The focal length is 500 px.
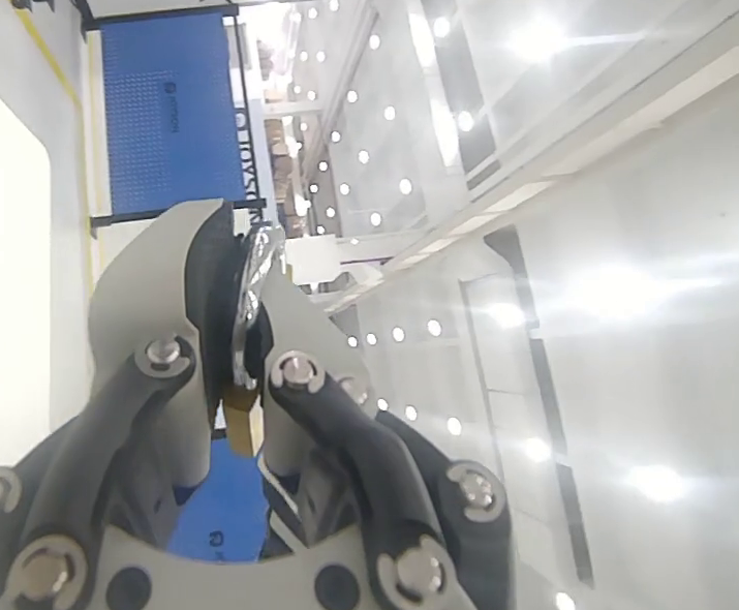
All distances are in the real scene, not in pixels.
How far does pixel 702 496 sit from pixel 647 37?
3809 mm

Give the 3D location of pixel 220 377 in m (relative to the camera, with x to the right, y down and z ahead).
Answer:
(-0.038, 0.019, 0.127)

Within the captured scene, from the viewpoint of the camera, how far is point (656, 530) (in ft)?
17.024

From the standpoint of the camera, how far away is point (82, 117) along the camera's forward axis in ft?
9.666

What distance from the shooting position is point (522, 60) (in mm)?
5245

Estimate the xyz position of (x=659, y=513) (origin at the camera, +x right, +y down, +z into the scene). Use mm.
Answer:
(2550, 1843, 5143)

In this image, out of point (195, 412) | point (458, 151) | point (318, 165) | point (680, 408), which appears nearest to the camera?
point (195, 412)

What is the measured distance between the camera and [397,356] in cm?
874.1

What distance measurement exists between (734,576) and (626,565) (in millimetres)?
1038

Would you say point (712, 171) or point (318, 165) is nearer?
point (712, 171)

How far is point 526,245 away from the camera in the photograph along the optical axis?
6.409m

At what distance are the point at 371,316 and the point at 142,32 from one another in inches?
261.73

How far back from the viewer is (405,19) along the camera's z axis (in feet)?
18.195

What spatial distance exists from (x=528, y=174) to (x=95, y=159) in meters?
4.322

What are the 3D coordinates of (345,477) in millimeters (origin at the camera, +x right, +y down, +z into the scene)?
(-4, 29, 89)

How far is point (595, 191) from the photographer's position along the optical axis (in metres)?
5.507

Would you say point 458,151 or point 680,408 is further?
point 458,151

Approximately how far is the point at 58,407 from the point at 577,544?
5.573m

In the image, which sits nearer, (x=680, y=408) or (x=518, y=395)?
(x=680, y=408)

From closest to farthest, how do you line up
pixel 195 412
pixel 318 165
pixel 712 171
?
pixel 195 412
pixel 712 171
pixel 318 165

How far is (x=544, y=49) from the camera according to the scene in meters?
5.011

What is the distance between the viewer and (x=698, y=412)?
4.812 meters

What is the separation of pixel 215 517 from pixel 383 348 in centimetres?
616.1
